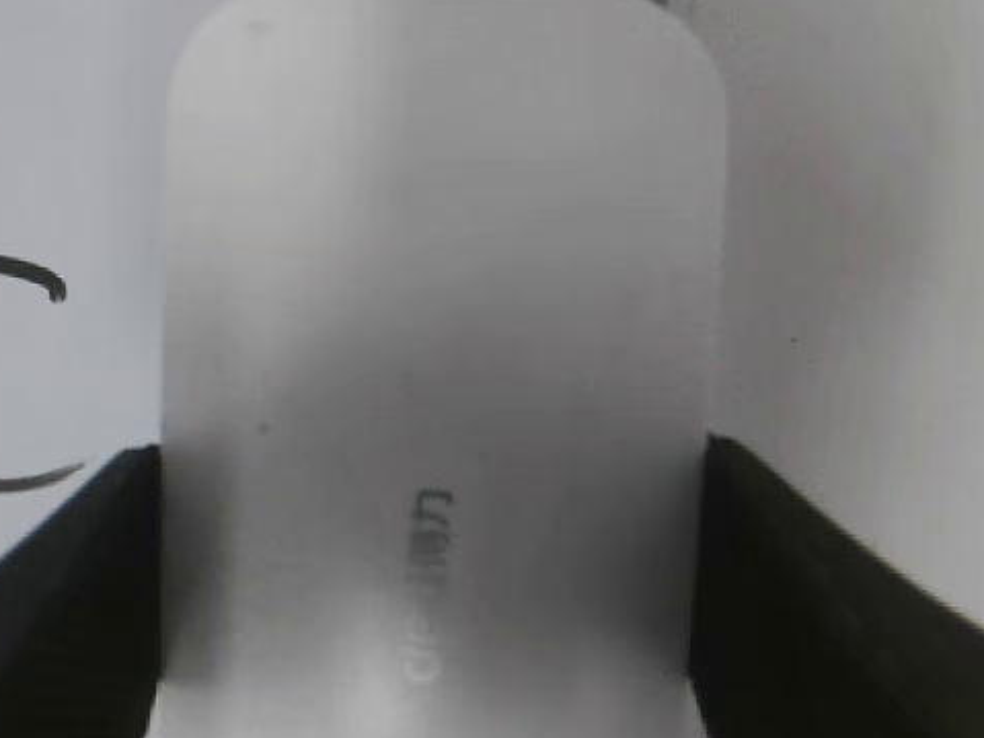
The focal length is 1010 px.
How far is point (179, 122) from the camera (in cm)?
10.8
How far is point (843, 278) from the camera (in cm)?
19.2
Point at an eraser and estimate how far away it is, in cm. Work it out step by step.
Pixel: (438, 319)
Endpoints: (165, 399), (705, 424)
Apparent size = √((705 − 165)² + (424 − 399)²) = 541 px
Actual size ≈ 5.8 cm
Depth = focal length × actual size / apparent size = 1010 × 5.8 / 541 = 10.8 cm
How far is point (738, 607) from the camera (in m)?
0.100
